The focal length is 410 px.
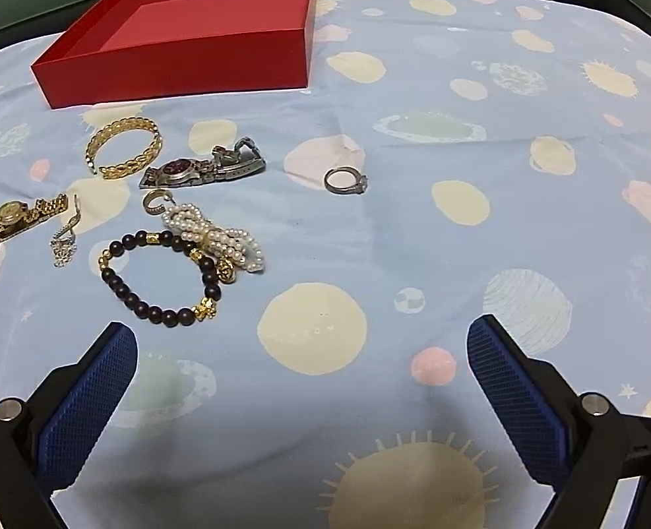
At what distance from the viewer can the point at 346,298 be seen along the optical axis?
0.188 meters

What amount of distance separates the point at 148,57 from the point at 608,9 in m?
1.215

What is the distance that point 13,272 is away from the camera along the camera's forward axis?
19.6cm

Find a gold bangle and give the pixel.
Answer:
(124, 151)

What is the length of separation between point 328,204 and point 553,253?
128 millimetres

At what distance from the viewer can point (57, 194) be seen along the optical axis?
23.0 centimetres

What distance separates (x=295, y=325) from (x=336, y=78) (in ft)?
0.650

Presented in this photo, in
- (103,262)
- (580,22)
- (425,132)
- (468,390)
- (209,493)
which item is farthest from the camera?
(580,22)

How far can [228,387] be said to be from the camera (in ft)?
0.545

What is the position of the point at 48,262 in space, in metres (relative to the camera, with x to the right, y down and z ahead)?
(-0.163, 0.004, 0.200)

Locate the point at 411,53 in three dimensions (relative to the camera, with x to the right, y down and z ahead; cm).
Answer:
(7.6, -17.6, 30.6)

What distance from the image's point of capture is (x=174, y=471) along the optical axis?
5.71 inches

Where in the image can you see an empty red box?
(193,32)

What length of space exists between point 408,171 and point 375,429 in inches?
5.71

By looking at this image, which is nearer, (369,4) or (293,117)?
(293,117)

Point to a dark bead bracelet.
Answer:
(163, 280)

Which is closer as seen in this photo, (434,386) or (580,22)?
(434,386)

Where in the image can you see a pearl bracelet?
[216, 240]

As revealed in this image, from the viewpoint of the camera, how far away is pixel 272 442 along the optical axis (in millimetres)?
153

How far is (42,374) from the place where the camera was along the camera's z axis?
6.46 inches

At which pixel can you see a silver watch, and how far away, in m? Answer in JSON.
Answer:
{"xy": [203, 169], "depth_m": 0.231}

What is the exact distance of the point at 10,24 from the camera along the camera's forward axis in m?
0.713

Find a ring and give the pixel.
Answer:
(346,181)
